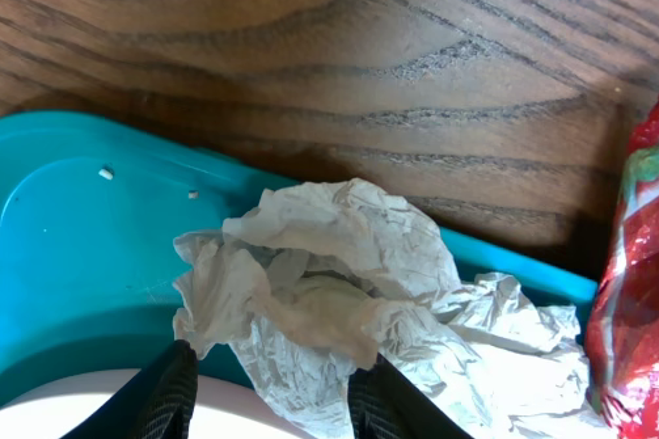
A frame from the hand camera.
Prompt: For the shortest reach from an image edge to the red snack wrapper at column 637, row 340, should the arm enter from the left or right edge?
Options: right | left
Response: right

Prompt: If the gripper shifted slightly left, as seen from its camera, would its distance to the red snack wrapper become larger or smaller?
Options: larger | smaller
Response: larger

